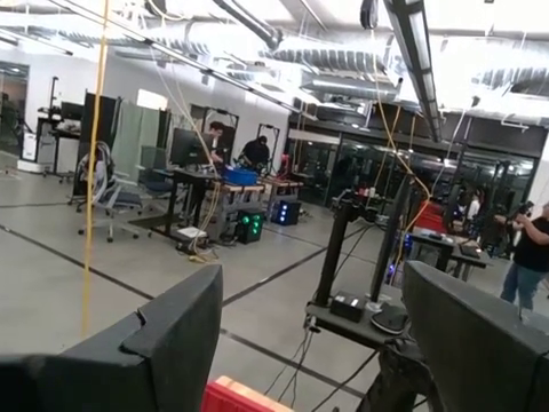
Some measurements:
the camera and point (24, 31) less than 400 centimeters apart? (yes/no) No.
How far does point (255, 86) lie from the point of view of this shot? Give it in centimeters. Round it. About 558 centimeters.
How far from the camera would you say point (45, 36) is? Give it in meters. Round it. About 5.56 meters.
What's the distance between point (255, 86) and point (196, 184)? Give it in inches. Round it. About 75 inches.
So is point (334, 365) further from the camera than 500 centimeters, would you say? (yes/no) No.
